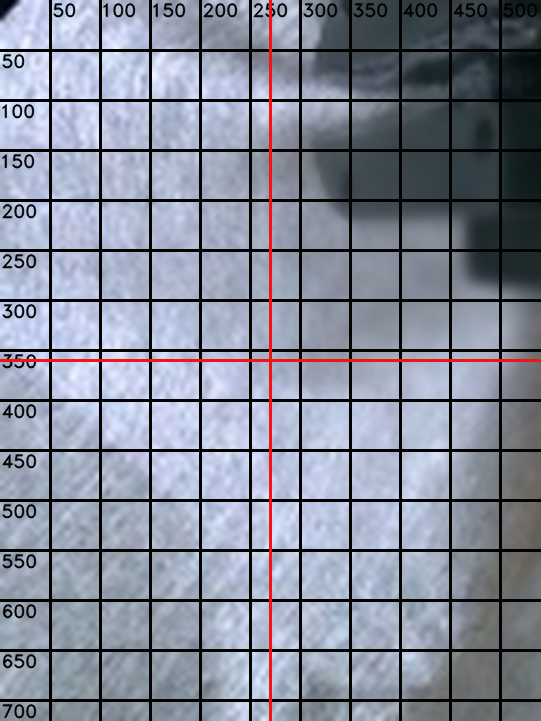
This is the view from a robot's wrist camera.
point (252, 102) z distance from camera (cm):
12.3
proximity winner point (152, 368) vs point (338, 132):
point (338, 132)
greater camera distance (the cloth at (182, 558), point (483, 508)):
cloth at (182, 558)
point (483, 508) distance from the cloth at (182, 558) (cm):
5.7
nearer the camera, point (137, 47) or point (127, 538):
point (137, 47)
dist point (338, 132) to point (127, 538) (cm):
9.0
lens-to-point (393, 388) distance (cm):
13.8
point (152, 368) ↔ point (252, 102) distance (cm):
5.8
